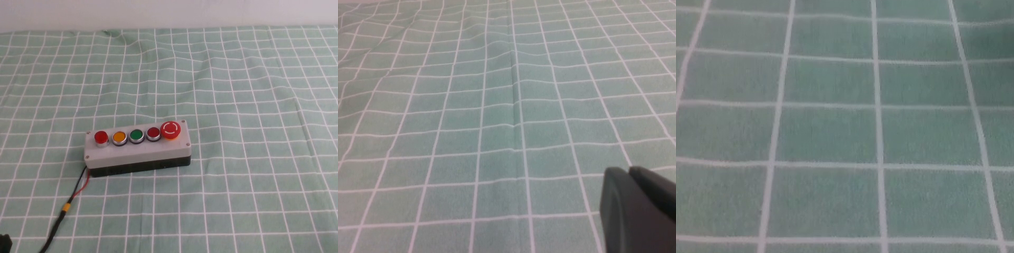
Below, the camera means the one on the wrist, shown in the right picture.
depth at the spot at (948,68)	0.335m
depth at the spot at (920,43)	0.351m
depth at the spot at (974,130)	0.300m
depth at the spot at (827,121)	0.303m
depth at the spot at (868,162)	0.284m
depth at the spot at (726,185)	0.272m
